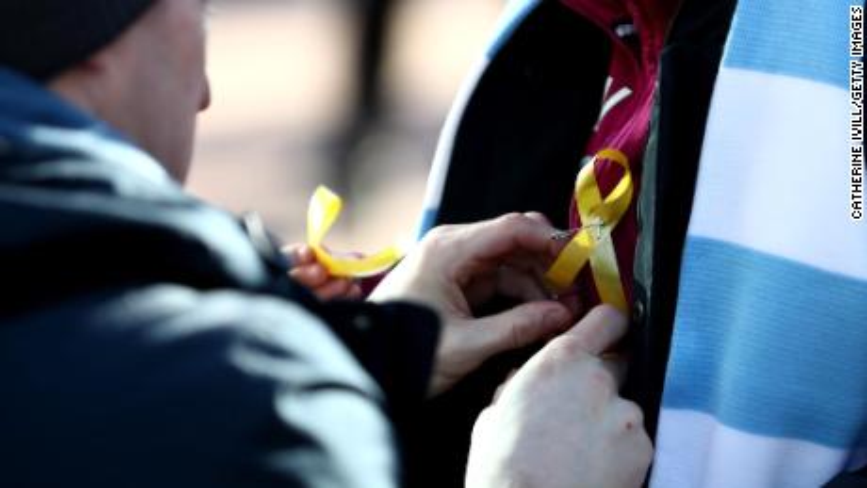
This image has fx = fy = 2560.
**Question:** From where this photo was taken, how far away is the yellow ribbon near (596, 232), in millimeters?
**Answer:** 1441 millimeters.

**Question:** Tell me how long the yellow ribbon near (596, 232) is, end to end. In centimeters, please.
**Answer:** 8.5 centimeters.

